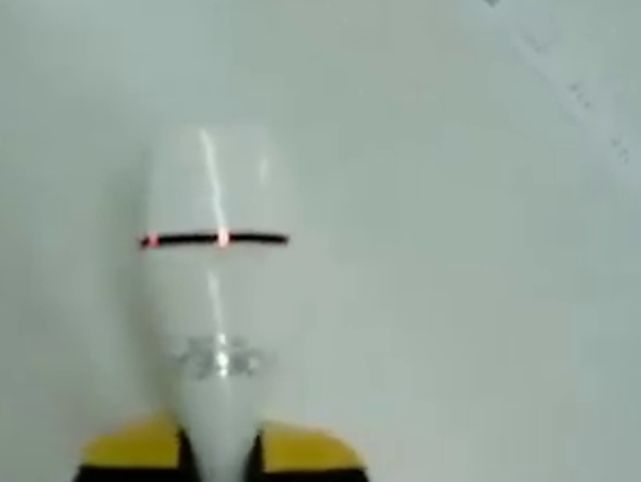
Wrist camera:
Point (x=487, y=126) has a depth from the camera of 197 millimetres.
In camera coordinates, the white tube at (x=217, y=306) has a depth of 99 millimetres.
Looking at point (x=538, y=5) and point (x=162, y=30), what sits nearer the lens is point (x=162, y=30).
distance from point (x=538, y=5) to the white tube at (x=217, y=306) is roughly 302 millimetres
